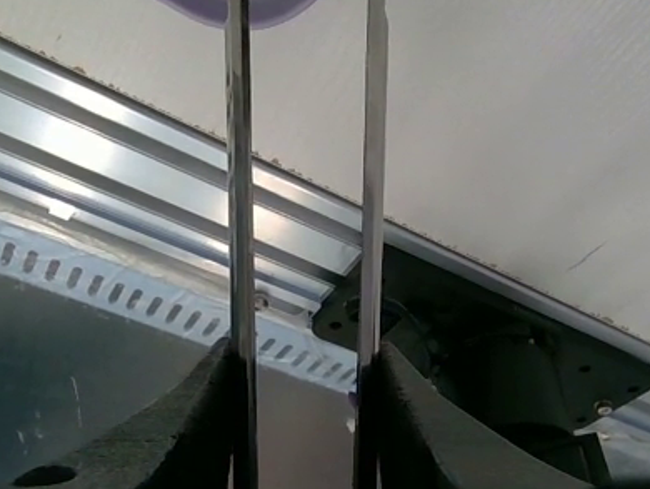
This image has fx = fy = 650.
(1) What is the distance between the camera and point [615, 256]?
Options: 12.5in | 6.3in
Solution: 12.5in
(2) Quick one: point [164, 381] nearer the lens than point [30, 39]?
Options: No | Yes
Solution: No
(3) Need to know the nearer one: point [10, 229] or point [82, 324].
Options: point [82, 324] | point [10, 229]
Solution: point [10, 229]
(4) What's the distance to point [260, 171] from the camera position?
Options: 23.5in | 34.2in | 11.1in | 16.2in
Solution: 11.1in
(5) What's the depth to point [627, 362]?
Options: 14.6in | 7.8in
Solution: 14.6in
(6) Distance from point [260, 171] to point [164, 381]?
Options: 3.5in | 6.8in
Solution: 6.8in
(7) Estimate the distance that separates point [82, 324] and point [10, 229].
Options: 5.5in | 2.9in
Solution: 2.9in
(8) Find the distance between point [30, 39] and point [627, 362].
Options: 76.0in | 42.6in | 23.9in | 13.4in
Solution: 13.4in
